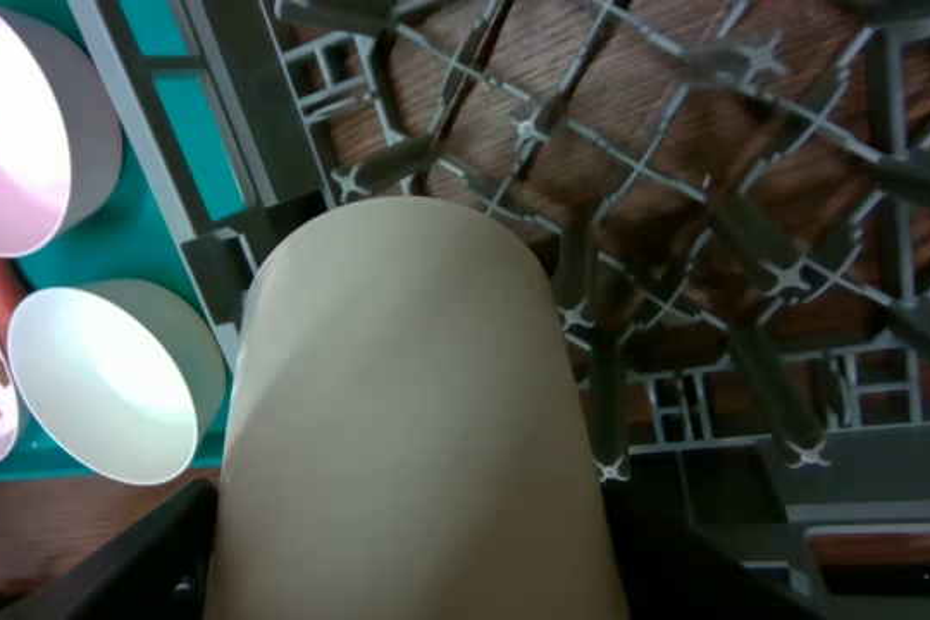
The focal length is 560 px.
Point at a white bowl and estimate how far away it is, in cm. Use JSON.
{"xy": [112, 347], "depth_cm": 32.9}
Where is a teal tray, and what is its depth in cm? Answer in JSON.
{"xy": [116, 247], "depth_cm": 31.0}
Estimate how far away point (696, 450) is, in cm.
23.5
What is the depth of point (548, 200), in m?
0.230
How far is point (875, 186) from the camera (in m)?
0.187
